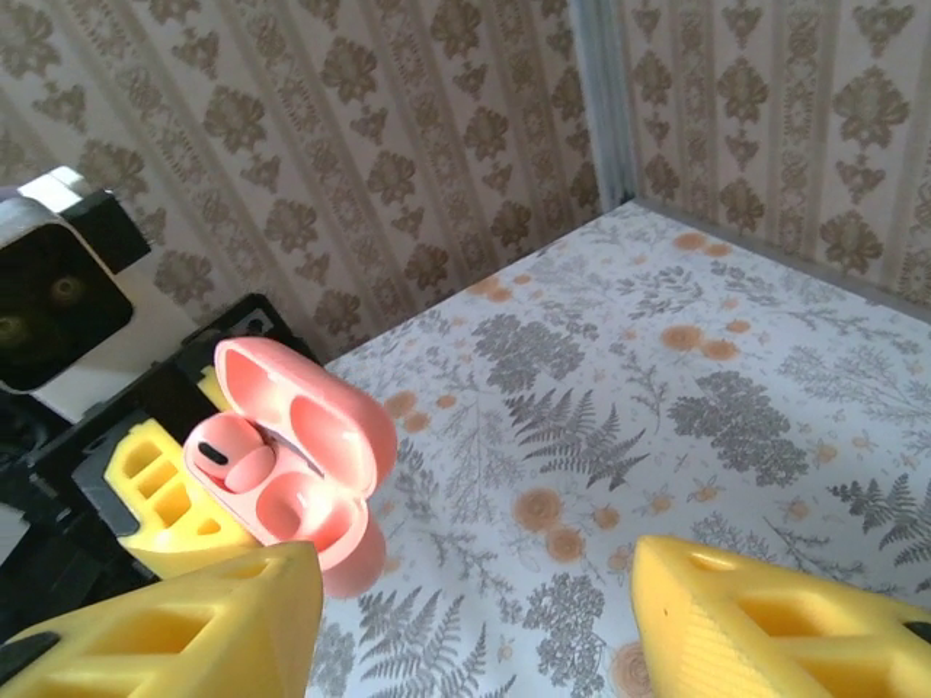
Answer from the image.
**Question:** Which way should someone move the earbud so it appears centred left-to-right in the photo, with the camera unchanged?
**Answer:** right

**Question:** Based on the image, is the earbud less than 4.7 cm across? Write 1 for yes and 0 for no.
**Answer:** 1

